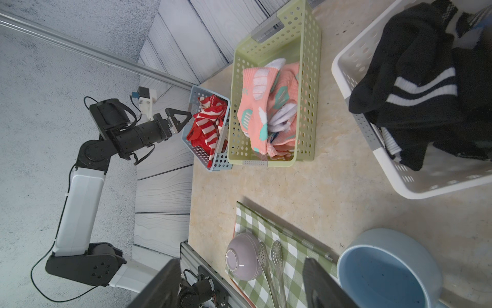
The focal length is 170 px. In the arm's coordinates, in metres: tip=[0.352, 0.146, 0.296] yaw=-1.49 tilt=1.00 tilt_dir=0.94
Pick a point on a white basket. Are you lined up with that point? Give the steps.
White basket: at (441, 179)
Where the gripper would land if lowered vertically: (378, 213)
Offset right in the image ≈ 0.071 m
Offset up in the image ≈ 0.050 m
Image right, in the arm's axes = (cos(yaw), sin(yaw)) = (cos(-1.49), sin(-1.49)) = (0.081, -0.997)
Image up, in the arm's axes = (-sin(yaw), cos(yaw)) = (0.997, 0.081)
Move = offset right × image right + offset up × image up = 0.071 × (0.081, -0.997) + 0.050 × (0.997, 0.081) = (0.056, -0.067) m
Target = tip + move = (0.352, 0.146) + (0.056, -0.067) = (0.408, 0.079) m
Length of the move = √(0.056² + (-0.067)²) = 0.087 m
Lined up (within 0.02 m)? 0.087 ≥ 0.02, so no
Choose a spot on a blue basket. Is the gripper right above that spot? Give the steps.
Blue basket: at (221, 164)
Where the gripper would land if lowered vertically: (378, 213)
Offset right in the image ≈ -0.375 m
Offset up in the image ≈ 0.100 m
Image right, in the arm's axes = (cos(yaw), sin(yaw)) = (cos(-1.49), sin(-1.49)) = (0.081, -0.997)
Image up, in the arm's axes = (-sin(yaw), cos(yaw)) = (0.997, 0.081)
Move = offset right × image right + offset up × image up = -0.375 × (0.081, -0.997) + 0.100 × (0.997, 0.081) = (0.069, 0.382) m
Target = tip + move = (0.352, 0.146) + (0.069, 0.382) = (0.421, 0.528) m
Length of the move = √(0.069² + 0.382²) = 0.388 m
Lined up (within 0.02 m)? 0.388 ≥ 0.02, so no
